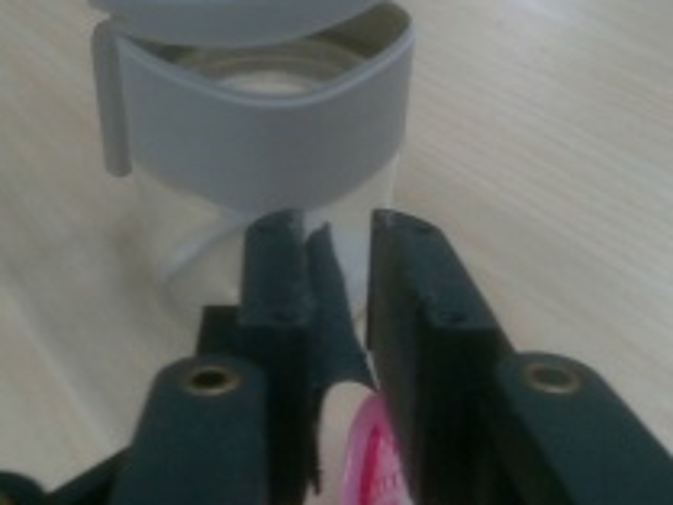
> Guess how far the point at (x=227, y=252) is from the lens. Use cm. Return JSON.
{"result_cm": 20.5}
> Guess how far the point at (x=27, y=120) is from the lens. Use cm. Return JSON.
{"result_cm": 33.1}
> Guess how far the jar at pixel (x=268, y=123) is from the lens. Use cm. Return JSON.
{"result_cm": 16.9}
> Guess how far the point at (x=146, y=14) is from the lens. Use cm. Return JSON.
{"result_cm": 17.6}
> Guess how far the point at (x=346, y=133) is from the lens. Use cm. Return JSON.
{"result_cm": 18.1}
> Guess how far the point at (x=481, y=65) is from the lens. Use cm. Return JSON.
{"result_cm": 39.7}
